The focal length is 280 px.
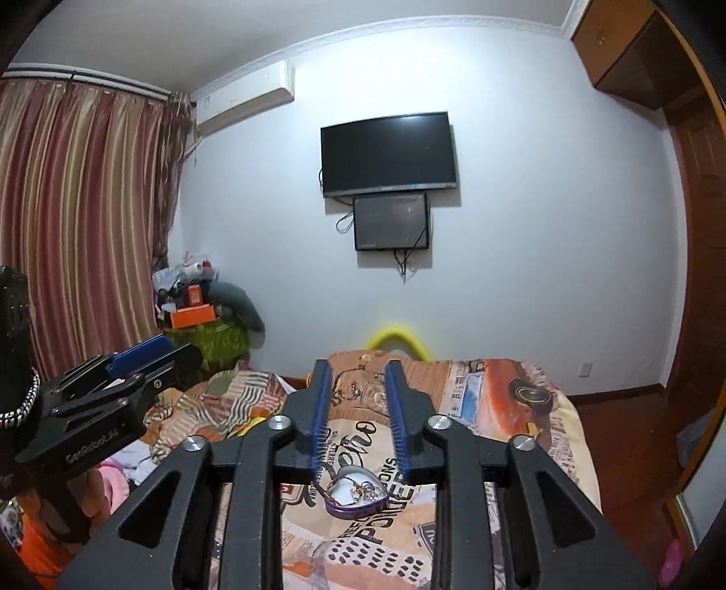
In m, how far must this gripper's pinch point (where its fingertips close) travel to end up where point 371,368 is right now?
0.779

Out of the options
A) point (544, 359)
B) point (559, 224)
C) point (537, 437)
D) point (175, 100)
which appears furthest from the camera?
point (175, 100)

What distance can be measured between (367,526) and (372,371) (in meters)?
0.576

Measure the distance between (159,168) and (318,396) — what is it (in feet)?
7.950

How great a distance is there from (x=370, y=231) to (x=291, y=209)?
21.59 inches

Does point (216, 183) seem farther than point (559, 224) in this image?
Yes

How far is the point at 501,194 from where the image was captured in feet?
4.177

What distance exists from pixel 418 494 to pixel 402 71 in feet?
6.366

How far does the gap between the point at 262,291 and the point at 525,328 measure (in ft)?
5.465

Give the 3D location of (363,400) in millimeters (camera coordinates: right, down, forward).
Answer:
(26, 272, 726)

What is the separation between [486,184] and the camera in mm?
1289

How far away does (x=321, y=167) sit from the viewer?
1.547m

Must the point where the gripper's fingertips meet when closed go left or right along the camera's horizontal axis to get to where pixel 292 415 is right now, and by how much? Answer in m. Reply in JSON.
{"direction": "left", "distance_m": 0.021}

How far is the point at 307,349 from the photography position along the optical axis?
1807 mm

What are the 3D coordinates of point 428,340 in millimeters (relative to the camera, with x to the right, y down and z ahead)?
(428, 230, 1552)

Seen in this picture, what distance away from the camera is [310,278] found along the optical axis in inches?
67.16

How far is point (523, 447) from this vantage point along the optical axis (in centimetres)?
6.2

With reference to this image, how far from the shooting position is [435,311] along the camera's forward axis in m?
1.510

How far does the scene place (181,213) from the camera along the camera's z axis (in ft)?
6.477

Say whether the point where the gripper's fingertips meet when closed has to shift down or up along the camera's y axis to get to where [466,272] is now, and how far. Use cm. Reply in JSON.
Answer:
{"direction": "up", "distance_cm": 18.5}

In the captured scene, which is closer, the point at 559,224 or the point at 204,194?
the point at 559,224

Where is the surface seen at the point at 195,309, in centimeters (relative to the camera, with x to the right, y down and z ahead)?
(-92.6, 5.6, 146.4)

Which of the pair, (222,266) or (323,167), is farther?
(222,266)

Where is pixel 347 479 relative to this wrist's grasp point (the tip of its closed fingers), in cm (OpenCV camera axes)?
(-1.1, 26.7, 27.8)

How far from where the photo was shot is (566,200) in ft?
3.764

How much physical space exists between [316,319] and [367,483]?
54.20 inches

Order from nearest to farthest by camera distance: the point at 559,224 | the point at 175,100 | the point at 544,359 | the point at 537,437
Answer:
the point at 537,437, the point at 559,224, the point at 544,359, the point at 175,100
